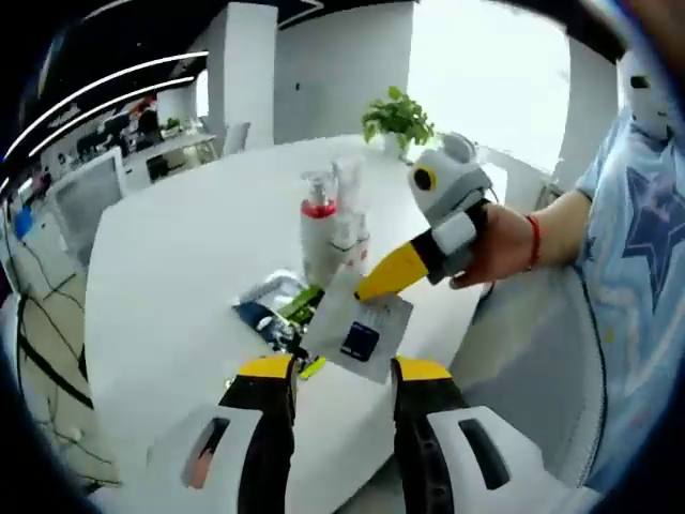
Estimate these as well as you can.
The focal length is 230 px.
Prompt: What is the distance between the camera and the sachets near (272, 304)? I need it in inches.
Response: 11.8

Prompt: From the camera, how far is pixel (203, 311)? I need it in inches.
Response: 10.8

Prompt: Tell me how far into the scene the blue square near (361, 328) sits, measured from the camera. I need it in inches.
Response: 5.5

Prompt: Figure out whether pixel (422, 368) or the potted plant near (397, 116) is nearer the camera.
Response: pixel (422, 368)

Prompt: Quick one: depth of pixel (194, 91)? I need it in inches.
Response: 118.7

